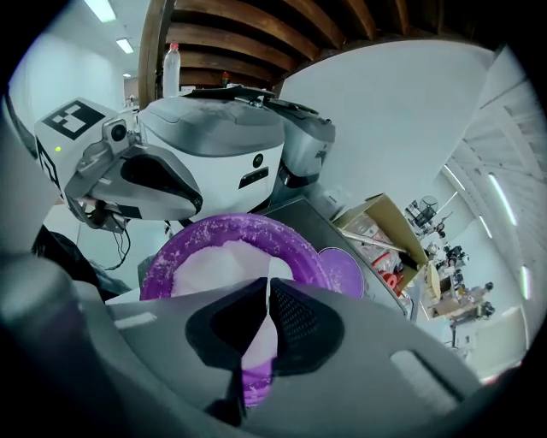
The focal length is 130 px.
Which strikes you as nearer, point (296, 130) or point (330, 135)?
point (296, 130)

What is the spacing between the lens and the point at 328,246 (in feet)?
1.144

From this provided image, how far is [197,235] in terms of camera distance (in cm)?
12.1

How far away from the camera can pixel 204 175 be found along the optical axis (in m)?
0.317

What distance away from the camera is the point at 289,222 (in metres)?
0.368

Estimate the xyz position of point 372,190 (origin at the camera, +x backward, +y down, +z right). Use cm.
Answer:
(-100.1, -22.6, 92.6)

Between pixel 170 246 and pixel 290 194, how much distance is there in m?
0.957

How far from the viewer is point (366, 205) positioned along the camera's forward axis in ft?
2.032

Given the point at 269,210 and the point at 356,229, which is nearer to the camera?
the point at 269,210

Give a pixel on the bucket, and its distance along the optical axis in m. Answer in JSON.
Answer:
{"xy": [214, 243], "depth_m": 0.147}

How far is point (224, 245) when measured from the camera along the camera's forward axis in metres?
0.155

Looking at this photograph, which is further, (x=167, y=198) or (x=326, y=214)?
(x=326, y=214)

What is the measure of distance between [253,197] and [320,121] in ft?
2.222

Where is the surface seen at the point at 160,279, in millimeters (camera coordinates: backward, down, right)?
(-84, 56, -96)

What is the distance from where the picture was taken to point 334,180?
1209mm

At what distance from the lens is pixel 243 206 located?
0.521 m

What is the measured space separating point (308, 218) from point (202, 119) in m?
0.402

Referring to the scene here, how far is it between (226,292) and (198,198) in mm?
89
